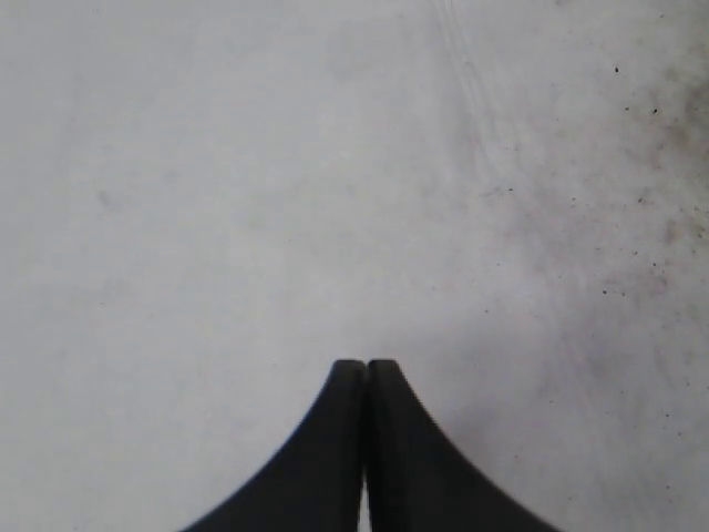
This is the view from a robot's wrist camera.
Guess how far point [191, 233] is from the lens.

roughly 29.2 cm

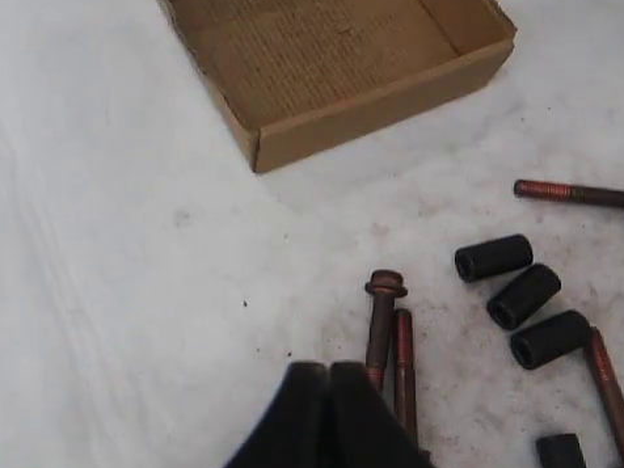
Guess how far point [22, 172] is from the lens.

roughly 31.7 cm

